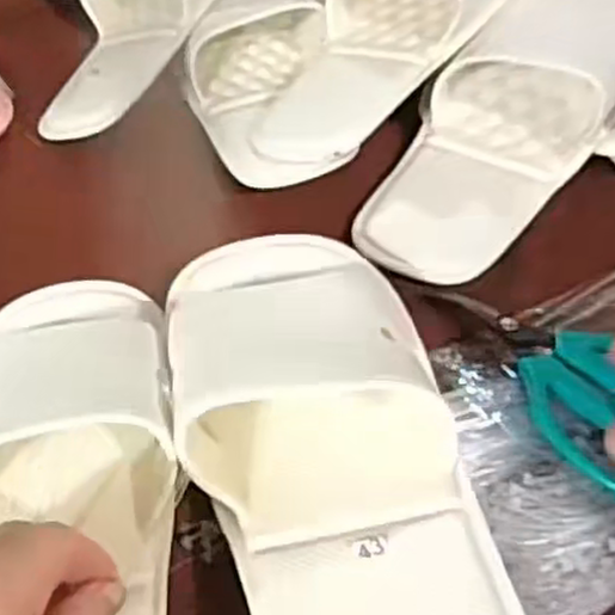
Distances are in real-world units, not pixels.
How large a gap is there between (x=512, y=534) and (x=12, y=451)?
0.720 ft

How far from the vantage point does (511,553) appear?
36.0 cm

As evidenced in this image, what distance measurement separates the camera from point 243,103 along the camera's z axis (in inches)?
21.50

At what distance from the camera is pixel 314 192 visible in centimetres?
50.7

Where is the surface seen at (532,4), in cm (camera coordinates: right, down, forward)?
(12.9, -17.8, 53.8)

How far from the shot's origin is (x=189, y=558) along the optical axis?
0.36 meters

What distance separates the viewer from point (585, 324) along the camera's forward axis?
17.84 inches

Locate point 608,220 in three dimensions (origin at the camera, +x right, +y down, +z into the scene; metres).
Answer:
(0.165, -0.048, 0.515)

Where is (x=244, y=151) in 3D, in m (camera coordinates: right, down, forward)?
(-0.039, -0.092, 0.516)

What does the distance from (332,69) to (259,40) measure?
0.09 meters

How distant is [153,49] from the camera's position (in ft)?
1.85

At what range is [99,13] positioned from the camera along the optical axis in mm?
609

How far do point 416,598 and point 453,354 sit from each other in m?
0.14

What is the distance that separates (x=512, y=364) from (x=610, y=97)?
0.18 m

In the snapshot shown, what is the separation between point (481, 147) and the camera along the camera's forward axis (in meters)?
0.53

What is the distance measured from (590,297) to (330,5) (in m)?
0.24

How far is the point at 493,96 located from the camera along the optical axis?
542mm
